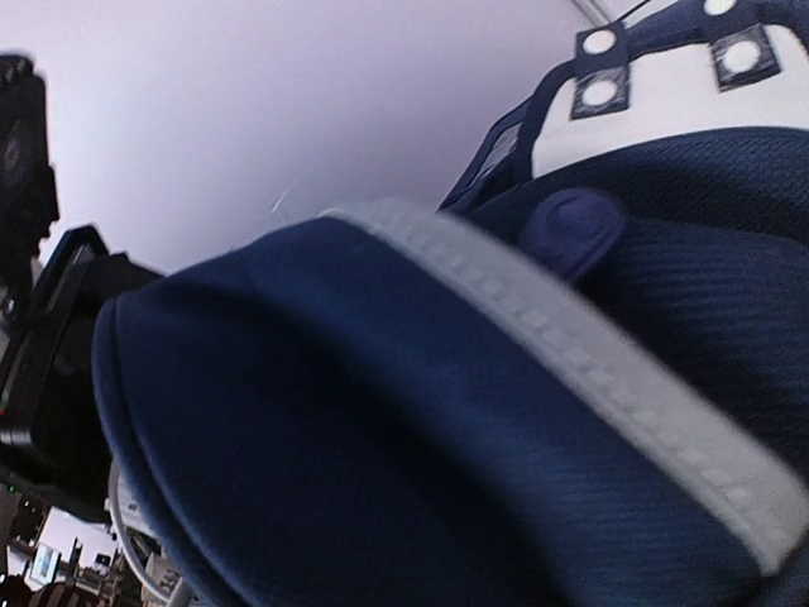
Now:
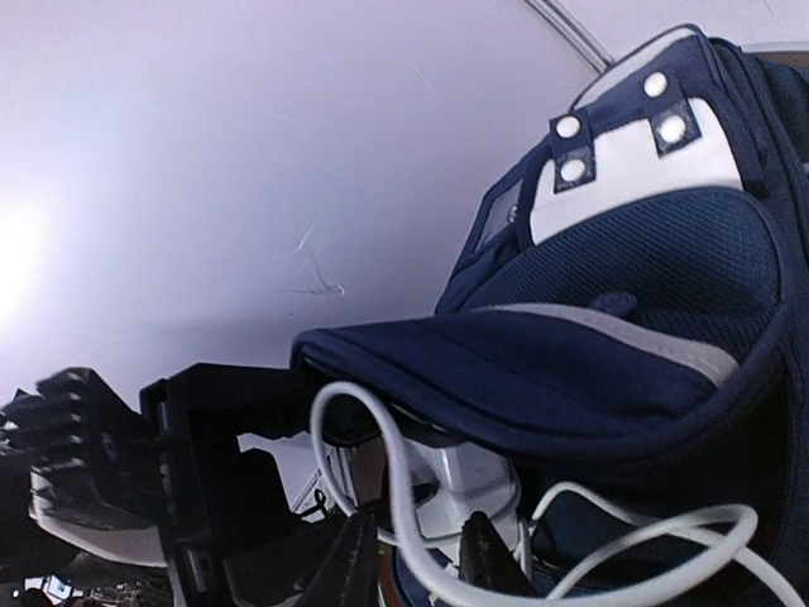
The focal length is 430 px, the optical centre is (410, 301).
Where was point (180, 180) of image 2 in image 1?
[148, 134]
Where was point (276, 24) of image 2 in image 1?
out of view
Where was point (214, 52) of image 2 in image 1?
out of view
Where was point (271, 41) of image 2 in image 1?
out of view
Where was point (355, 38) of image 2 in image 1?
out of view
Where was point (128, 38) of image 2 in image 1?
out of view
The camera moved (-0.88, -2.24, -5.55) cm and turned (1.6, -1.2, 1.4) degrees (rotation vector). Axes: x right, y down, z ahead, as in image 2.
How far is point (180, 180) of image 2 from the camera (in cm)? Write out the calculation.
Same point in image 1: (148, 134)
Lens distortion: too large to triangulate
Depth by eye ≈ 47.5 cm
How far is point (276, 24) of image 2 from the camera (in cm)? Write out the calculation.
Same point in image 1: out of view, so can't triangulate
Depth by eye ≈ 43.9 cm
